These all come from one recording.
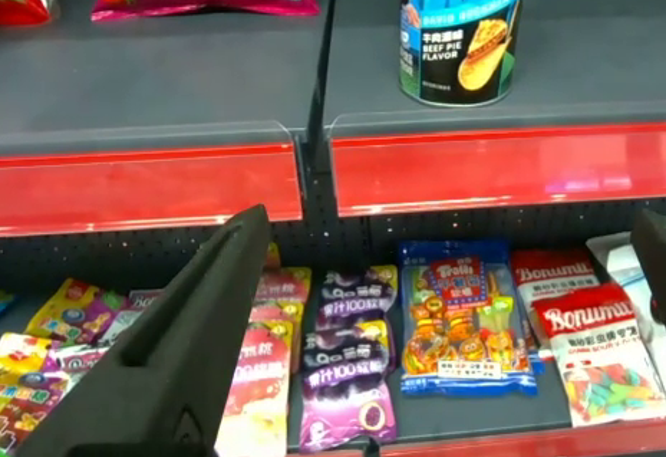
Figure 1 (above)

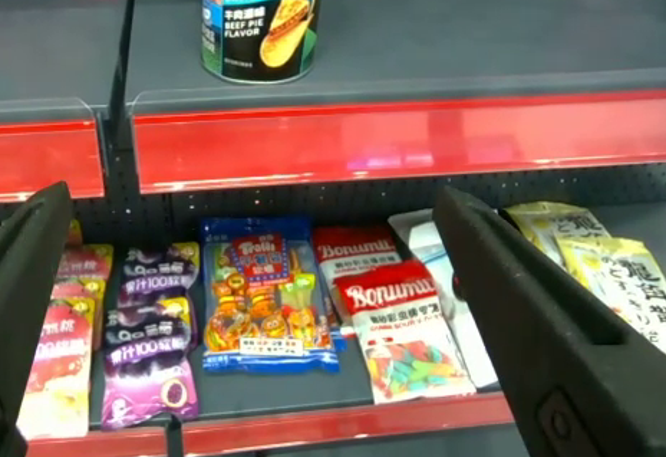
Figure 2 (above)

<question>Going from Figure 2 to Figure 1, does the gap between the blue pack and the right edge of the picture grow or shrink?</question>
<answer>shrink</answer>
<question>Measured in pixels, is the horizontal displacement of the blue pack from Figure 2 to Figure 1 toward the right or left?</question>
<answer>right</answer>
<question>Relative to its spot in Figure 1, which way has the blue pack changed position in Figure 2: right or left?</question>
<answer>left</answer>
